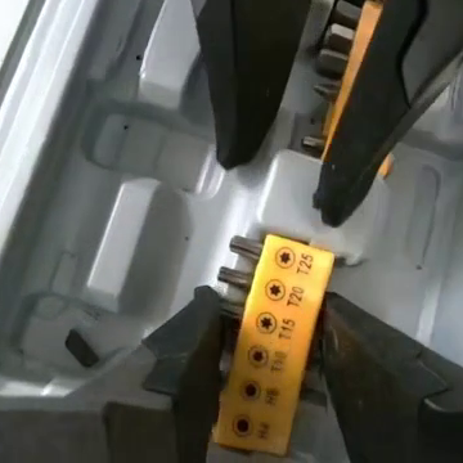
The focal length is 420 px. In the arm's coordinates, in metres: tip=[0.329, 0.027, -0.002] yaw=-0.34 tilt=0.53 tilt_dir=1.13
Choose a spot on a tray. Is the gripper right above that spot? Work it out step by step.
Tray: at (139, 220)
Where the gripper would land: (270, 308)
Offset right in the image ≈ -0.035 m
Offset up in the image ≈ 0.025 m
Image right, in the arm's axes = (cos(yaw), sin(yaw)) = (cos(-0.34), sin(-0.34)) = (0.943, -0.333)
Image up, in the arm's axes = (-sin(yaw), cos(yaw)) = (0.333, 0.943)
Move = offset right × image right + offset up × image up = -0.035 × (0.943, -0.333) + 0.025 × (0.333, 0.943) = (-0.025, 0.035) m
Target = tip + move = (0.329, 0.027) + (-0.025, 0.035) = (0.304, 0.062) m
Distance to move = √((-0.025)² + 0.035²) = 0.043 m
Lined up (within 0.02 m)? 0.043 ≥ 0.02, so no
